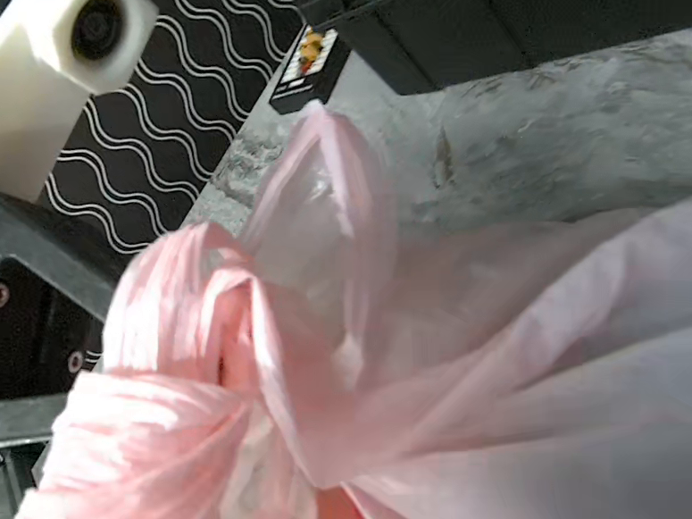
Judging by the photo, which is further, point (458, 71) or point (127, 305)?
point (458, 71)

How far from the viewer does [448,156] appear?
0.43 meters

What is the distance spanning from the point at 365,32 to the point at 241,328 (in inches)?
13.00

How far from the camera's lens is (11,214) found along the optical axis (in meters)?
0.14

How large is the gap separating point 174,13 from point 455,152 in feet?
1.26

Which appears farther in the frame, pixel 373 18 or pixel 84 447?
pixel 373 18

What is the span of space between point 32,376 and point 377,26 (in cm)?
32.8

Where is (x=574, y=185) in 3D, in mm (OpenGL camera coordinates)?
(118, 37, -363)

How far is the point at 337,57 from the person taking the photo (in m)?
0.58

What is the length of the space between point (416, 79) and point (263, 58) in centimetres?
32.2

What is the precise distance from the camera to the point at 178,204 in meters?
0.69

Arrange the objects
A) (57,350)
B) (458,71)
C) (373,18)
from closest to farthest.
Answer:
(57,350) → (373,18) → (458,71)

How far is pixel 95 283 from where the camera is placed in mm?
142

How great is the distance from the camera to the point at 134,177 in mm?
647

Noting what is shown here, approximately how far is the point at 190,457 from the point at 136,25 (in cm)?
12.0

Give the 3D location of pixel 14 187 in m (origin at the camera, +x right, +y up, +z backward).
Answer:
(-0.104, 0.022, -0.172)

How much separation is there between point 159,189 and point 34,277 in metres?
0.54

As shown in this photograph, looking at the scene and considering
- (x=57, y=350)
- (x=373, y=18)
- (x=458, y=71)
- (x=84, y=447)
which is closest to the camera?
(x=84, y=447)

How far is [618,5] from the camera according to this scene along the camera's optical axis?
360mm

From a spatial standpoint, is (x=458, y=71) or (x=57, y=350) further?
(x=458, y=71)

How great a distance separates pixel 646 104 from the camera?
362mm

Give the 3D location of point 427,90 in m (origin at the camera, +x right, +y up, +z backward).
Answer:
(0.053, 0.115, -0.470)

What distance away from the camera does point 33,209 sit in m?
0.15
